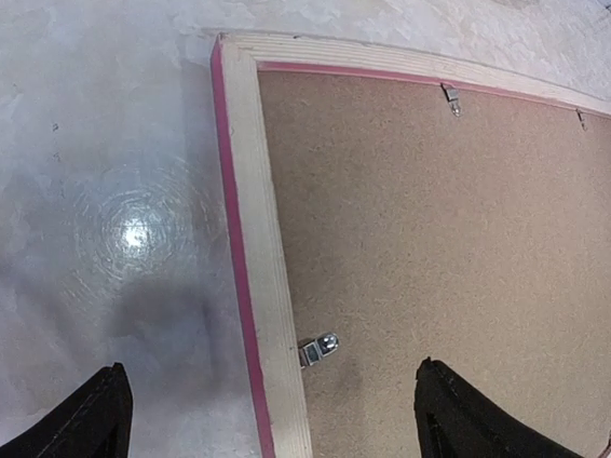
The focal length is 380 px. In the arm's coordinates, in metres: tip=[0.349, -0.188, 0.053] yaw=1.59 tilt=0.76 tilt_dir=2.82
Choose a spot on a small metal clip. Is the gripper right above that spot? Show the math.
Small metal clip: pixel (451, 93)
Going straight down, the gripper lands at: (234, 362)
Offset right in the image ≈ 0.116 m
Offset up in the image ≈ 0.126 m
Image right, in the arm's axes = (cos(yaw), sin(yaw)) = (cos(1.59), sin(1.59)) = (-0.019, 1.000)
Image up, in the arm's axes = (-sin(yaw), cos(yaw)) = (-1.000, -0.019)
Move = offset right × image right + offset up × image up = 0.116 × (-0.019, 1.000) + 0.126 × (-1.000, -0.019) = (-0.128, 0.114) m
Goal = tip + move = (0.349, -0.188) + (-0.128, 0.114) = (0.221, -0.074) m
Length of the move = √((-0.128)² + 0.114²) = 0.171 m
Lined up (within 0.02 m)? 0.171 ≥ 0.02, so no
